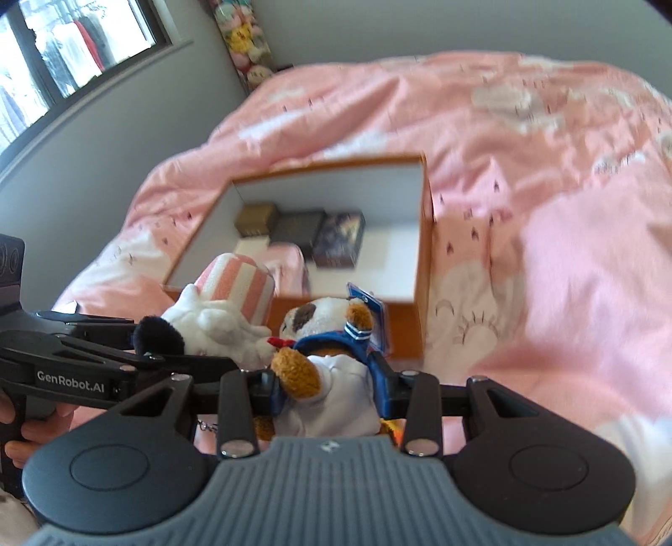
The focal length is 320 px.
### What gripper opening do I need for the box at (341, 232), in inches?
2.5 inches

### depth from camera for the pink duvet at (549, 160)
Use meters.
0.443 meters

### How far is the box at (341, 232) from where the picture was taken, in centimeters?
44.5 centimeters

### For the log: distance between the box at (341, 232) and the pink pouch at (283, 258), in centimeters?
9.6 centimeters

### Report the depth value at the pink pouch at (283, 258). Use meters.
0.403 meters

